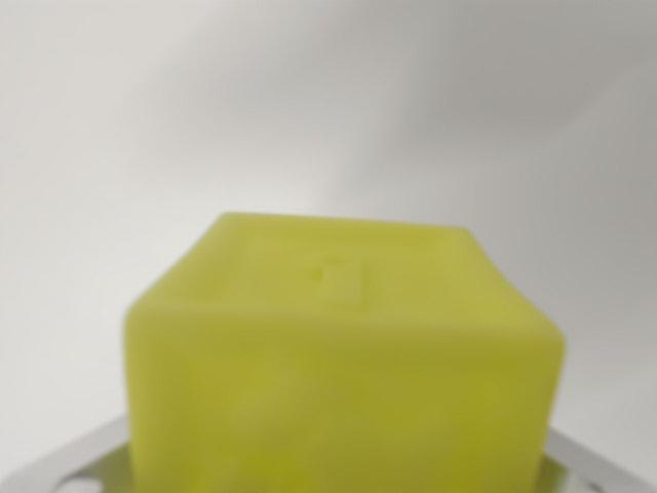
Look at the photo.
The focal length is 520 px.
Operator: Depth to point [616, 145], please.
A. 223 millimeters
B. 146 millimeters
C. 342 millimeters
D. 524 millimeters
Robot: A. 223 millimeters
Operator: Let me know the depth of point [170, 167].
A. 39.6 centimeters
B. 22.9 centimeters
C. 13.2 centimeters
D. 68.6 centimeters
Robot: B. 22.9 centimeters
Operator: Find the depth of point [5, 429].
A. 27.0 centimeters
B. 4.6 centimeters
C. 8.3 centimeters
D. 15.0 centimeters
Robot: A. 27.0 centimeters
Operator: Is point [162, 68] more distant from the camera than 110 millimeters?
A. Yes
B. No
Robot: A. Yes
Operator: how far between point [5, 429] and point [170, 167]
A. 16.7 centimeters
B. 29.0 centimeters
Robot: A. 16.7 centimeters
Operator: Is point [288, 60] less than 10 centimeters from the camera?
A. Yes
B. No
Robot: B. No
